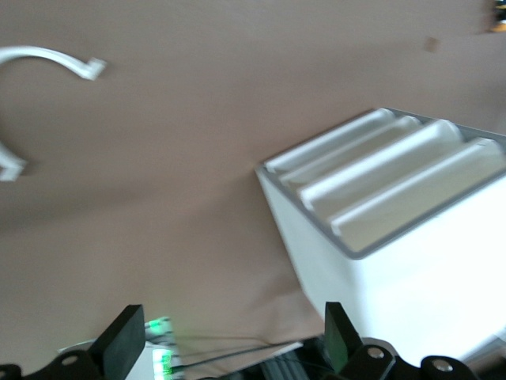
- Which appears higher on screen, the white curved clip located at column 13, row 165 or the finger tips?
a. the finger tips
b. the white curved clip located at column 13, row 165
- b. the white curved clip located at column 13, row 165
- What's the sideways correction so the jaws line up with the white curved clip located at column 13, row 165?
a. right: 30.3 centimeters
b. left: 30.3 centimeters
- b. left: 30.3 centimeters
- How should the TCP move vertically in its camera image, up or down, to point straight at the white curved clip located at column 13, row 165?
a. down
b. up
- b. up
